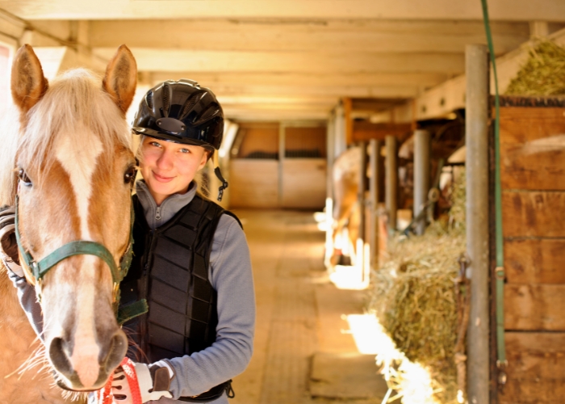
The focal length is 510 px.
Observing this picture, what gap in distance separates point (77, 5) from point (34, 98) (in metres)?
0.61

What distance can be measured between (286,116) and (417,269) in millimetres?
11341

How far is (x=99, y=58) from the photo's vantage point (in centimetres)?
314

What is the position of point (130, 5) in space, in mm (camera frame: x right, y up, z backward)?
(-466, 602, -1577)

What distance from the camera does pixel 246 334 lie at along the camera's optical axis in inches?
46.1

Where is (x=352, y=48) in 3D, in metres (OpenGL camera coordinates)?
(0.53, 1.16, -3.88)

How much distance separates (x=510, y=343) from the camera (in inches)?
84.8

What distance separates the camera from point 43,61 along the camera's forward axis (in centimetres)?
200

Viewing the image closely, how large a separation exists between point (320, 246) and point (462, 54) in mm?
4772

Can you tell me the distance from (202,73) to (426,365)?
4617 mm

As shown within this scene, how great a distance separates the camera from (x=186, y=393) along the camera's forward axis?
1.08 meters

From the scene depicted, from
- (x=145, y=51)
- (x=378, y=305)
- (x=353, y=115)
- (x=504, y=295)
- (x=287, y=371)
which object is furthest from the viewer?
(x=353, y=115)

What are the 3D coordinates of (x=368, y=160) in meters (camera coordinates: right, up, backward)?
(1.07, 0.52, -6.39)

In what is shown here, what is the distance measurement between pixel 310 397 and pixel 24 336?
2.22m

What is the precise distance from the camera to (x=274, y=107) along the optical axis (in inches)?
409

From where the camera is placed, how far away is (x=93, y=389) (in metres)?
0.87

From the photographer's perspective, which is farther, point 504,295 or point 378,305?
point 378,305

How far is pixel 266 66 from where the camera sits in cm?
496

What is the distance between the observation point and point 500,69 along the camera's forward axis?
4.26 m

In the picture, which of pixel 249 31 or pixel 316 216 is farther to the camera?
pixel 316 216

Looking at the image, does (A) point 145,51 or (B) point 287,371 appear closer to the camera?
(B) point 287,371

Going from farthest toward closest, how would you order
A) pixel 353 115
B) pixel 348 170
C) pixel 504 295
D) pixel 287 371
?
1. pixel 353 115
2. pixel 348 170
3. pixel 287 371
4. pixel 504 295

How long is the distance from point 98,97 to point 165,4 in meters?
0.72
